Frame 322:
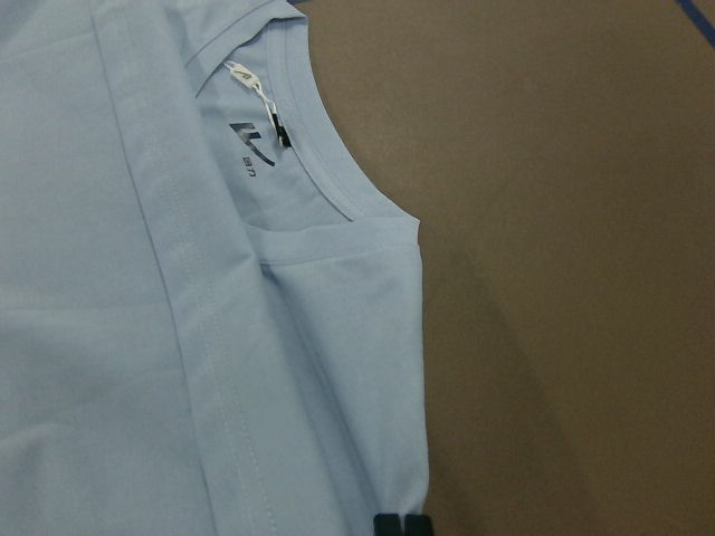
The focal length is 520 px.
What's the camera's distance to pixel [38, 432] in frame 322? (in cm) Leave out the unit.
21.1
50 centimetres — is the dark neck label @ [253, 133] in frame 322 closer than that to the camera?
Yes
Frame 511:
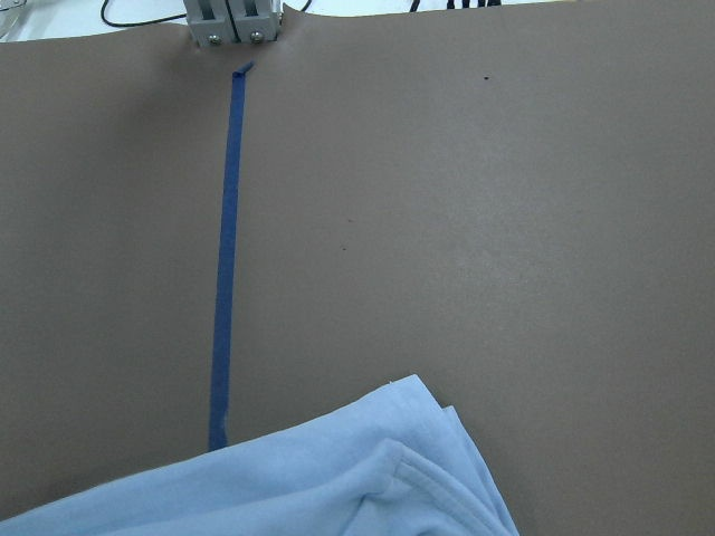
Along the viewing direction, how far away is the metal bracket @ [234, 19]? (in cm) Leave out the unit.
38.8
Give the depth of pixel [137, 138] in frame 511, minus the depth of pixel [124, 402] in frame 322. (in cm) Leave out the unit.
15.2
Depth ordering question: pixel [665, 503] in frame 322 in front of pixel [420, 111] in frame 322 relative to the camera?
Yes
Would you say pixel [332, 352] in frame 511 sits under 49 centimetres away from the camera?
Yes
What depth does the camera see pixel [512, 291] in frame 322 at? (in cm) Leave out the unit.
24.5
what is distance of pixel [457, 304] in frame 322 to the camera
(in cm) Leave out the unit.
24.2
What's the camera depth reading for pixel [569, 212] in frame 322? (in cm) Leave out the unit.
26.4
